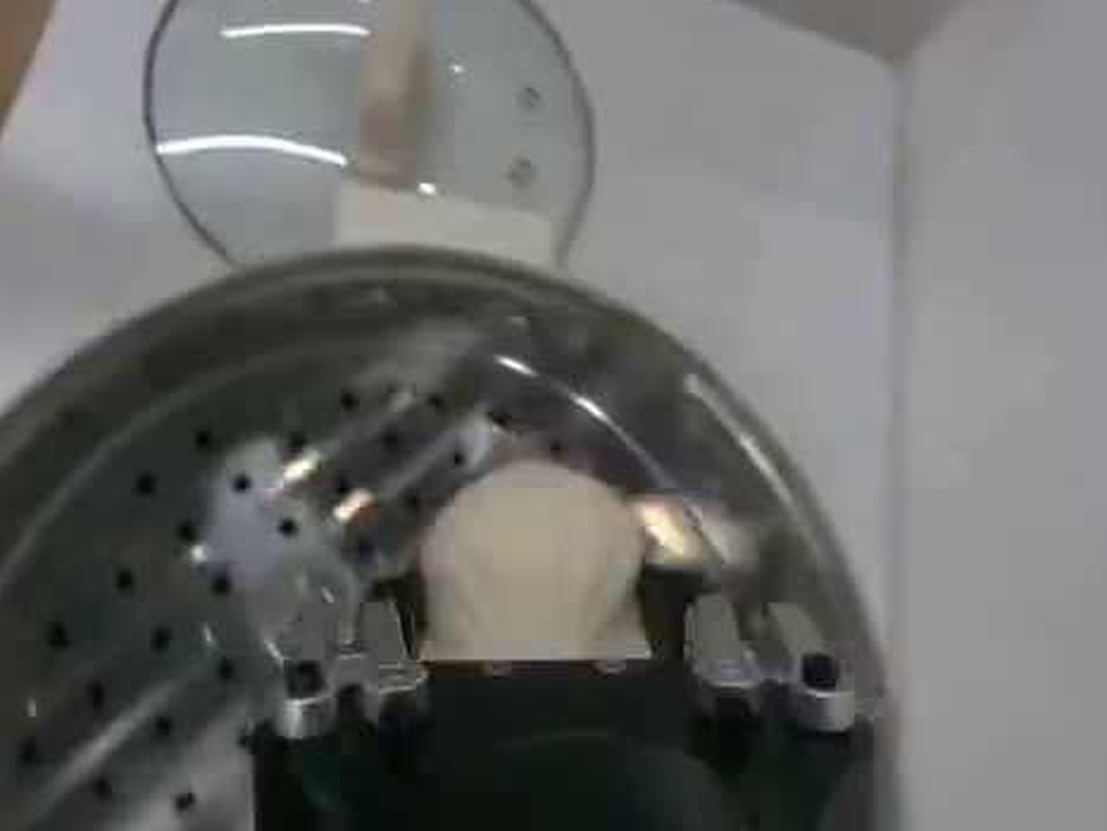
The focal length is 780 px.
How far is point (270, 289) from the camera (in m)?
0.235
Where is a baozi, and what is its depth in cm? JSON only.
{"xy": [534, 570], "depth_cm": 18.8}
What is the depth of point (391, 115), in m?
0.439
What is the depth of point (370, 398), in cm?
30.0
